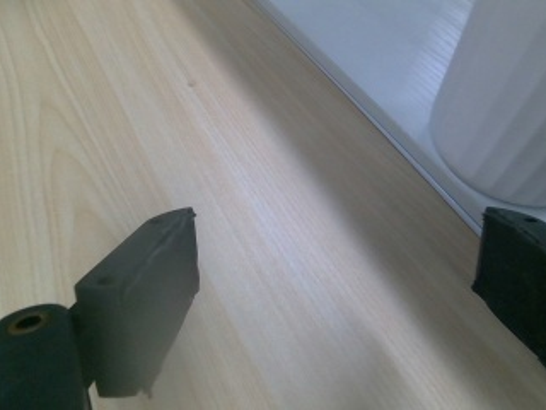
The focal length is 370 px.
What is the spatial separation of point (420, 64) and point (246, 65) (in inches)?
4.28

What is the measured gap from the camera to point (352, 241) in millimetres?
167

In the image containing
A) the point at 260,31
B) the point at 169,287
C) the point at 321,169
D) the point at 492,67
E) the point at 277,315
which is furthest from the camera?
the point at 260,31

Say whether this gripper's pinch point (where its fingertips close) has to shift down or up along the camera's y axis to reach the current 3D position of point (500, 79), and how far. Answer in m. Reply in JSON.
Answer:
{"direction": "up", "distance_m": 0.051}

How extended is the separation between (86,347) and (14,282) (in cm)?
11.8

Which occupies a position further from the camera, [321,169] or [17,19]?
[17,19]

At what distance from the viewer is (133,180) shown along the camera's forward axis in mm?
189

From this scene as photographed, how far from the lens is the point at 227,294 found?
15.5cm

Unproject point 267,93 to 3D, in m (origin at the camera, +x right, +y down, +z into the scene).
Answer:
(-0.003, -0.067, 0.225)

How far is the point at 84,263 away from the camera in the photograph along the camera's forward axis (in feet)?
0.539

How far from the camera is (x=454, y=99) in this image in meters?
0.150

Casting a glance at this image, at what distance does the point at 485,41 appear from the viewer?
125mm

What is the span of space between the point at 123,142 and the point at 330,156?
11.0cm

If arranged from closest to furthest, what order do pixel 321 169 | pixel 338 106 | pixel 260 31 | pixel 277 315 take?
1. pixel 277 315
2. pixel 321 169
3. pixel 338 106
4. pixel 260 31

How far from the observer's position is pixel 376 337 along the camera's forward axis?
143 mm

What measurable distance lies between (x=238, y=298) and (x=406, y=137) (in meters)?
0.113

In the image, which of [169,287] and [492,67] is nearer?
[169,287]

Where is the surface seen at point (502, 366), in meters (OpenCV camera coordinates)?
(0.088, 0.062, 0.135)

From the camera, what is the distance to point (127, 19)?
0.892 ft

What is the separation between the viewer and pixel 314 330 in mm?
145

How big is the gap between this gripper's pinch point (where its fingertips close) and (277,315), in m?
0.056

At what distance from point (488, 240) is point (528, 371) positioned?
0.281ft

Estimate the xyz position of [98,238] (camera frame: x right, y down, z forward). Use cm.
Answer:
(-7.7, 1.5, 17.1)

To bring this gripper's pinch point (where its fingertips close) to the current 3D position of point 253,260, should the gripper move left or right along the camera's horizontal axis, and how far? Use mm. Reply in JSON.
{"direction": "left", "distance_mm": 27}

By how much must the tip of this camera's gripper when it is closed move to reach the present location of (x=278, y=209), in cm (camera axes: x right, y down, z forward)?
(-1.5, -0.4, 6.7)

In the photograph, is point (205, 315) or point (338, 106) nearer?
point (205, 315)

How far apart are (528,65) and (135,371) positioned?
13.7 cm
